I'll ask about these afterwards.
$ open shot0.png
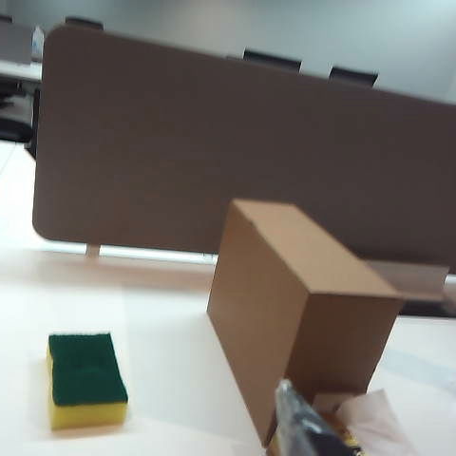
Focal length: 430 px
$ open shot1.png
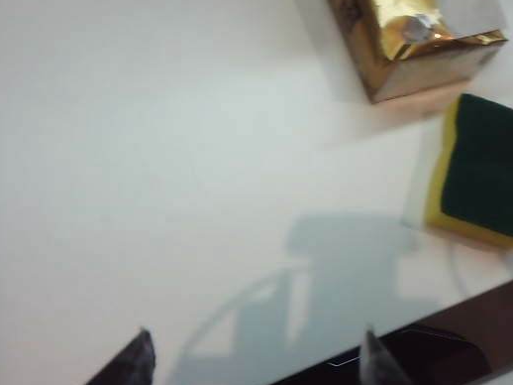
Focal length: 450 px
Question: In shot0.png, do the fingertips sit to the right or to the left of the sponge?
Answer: Right.

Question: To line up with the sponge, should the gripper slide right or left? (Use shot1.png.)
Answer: Right.

